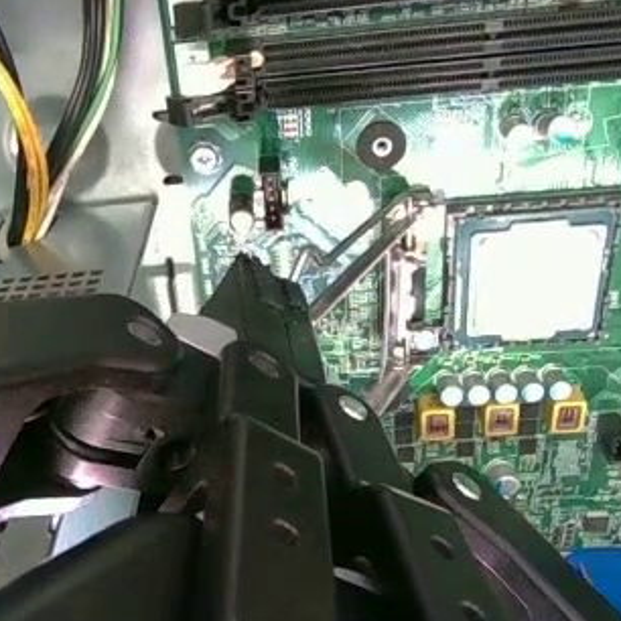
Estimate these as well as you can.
How much jaw opening does the cpu require? Roughly is fine.
37 millimeters.
